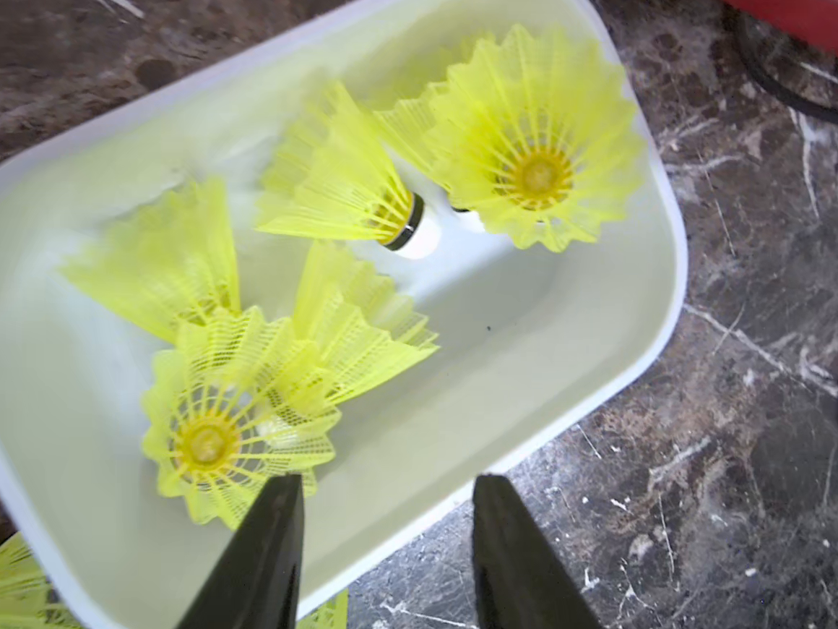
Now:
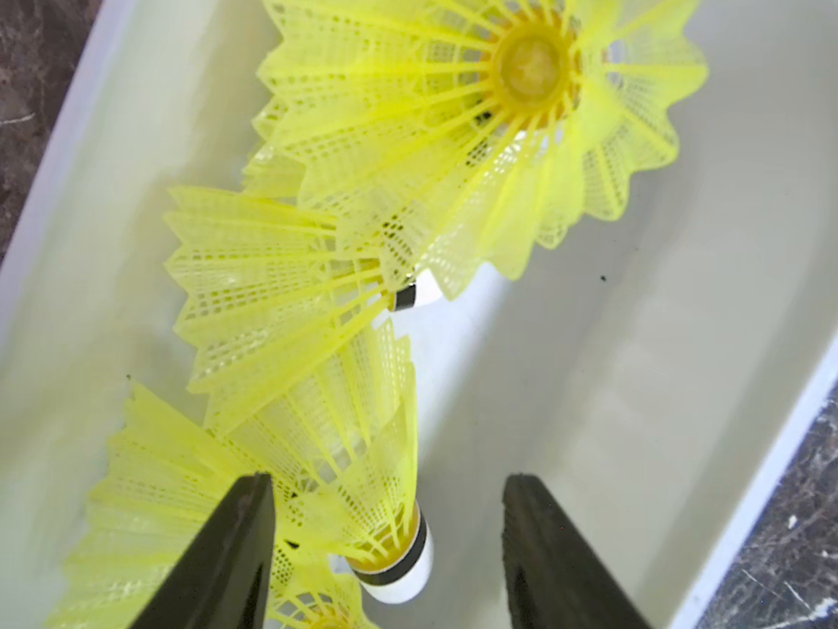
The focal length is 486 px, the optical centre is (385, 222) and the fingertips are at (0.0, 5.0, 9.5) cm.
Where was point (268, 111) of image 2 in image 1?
[437, 86]
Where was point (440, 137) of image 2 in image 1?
[483, 170]
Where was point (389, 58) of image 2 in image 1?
[491, 114]
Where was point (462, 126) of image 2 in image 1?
[494, 175]
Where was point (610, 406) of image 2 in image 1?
[453, 400]
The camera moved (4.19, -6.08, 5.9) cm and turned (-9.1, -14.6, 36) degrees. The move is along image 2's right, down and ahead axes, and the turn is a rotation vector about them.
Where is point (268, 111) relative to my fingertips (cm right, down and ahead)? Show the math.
In image 1: (437, 86)
Lens distortion: small
With the camera's turn undone = (437, 86) rotated by (9.1, 14.6, -36) degrees = (440, -49)
Shift in x = 440 - 268 = 172 px
Pixels from centre = 440 - 385 = 55 px
Depth = (focal length · move right - pixels from centre · move ahead) / shift = (486 · 4.19 - 55 · 5.9) / 172 = (2036.34 - 324.5) / 172 = 1711.84 / 172 = 10.0 cm
Right of the camera ≈ -2.4 cm
Down from the camera ≈ -2.1 cm
From the fingertips = (right, down, depth) - fingertips = (-2.4, -2.1, 10.0) - (0.0, 5.0, 9.5) = (-2.4, -7.1, 0.5) cm
Would closing now pinch that exact spot? no
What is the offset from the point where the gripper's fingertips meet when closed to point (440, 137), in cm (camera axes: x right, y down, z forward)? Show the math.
In image 1: (483, 170)
Lens distortion: small
With the camera's turn undone = (483, 170) rotated by (9.1, 14.6, -36) degrees = (537, -8)
Shift in y = -8 - 137 = -145 px
Pixels from centre = -8 - 222 = -230 px
Depth = (focal length · move down - pixels from centre · move ahead) / shift = (486 · (-6.08) - (-230) · 5.9) / (-145) = (-2954.88 - (-1357)) / (-145) = -1597.88 / (-145) = 11.0 cm
Right of the camera = (x - centre x) · depth / focal length = (440 - 385) · 11.0 / 486 = 1.2 cm
Down from the camera = (y - centre y) · depth / focal length = (137 - 222) · 11.0 / 486 = -1.9 cm
From the fingertips = (right, down, depth) - fingertips = (1.2, -1.9, 11.0) - (0.0, 5.0, 9.5) = (1.2, -6.9, 1.5) cm
Would closing now pinch that exact spot? no
